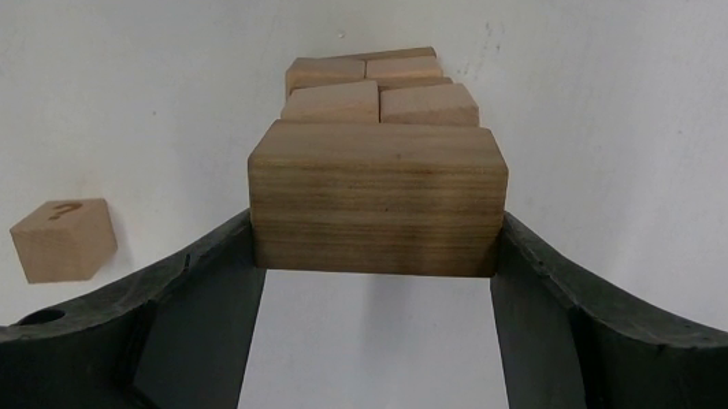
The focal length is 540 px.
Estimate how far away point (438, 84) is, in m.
0.19
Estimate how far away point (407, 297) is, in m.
0.29
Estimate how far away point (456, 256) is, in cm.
13.3
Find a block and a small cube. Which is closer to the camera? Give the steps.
Block: pixel (65, 240), depth ≈ 24.1 cm
Small cube: pixel (335, 103), depth ≈ 16.7 cm
Compare the depths: 16.7 < 24.1
Closer to the camera: small cube
